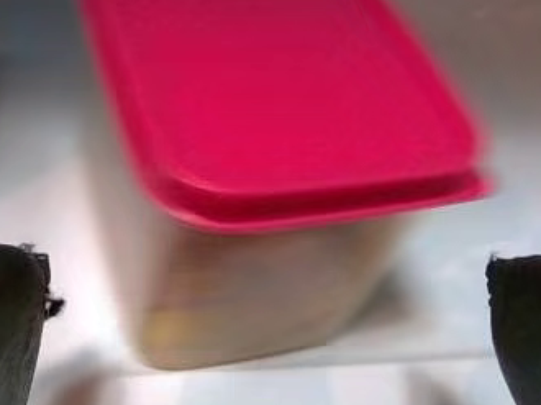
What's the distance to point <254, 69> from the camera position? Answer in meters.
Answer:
0.123
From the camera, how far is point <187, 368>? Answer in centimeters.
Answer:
14.9
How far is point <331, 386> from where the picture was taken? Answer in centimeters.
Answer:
15.7
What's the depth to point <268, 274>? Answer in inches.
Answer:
4.9
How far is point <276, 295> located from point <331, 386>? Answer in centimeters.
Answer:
3.6
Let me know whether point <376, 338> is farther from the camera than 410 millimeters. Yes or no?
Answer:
no
